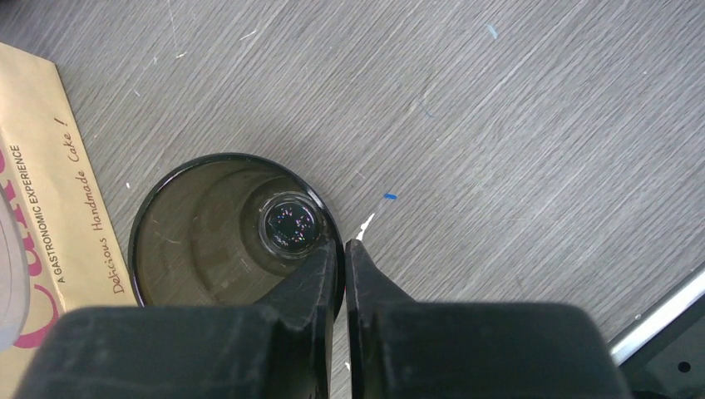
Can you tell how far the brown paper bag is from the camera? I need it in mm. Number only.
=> 206
